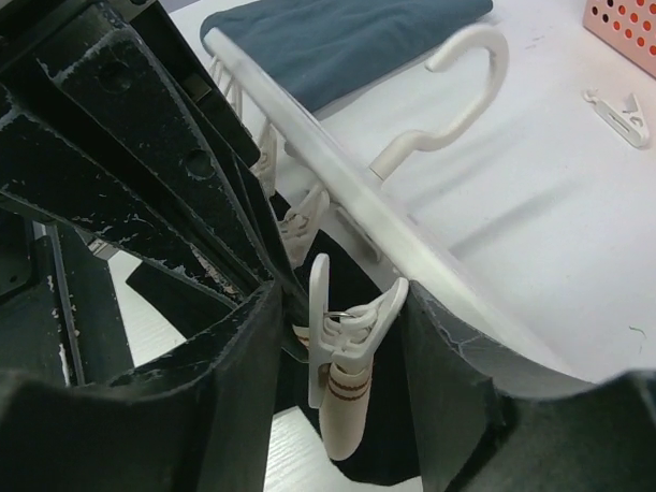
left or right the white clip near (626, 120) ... right
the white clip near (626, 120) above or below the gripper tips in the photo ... above
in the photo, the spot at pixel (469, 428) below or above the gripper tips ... below
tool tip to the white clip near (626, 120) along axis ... 22.7 centimetres
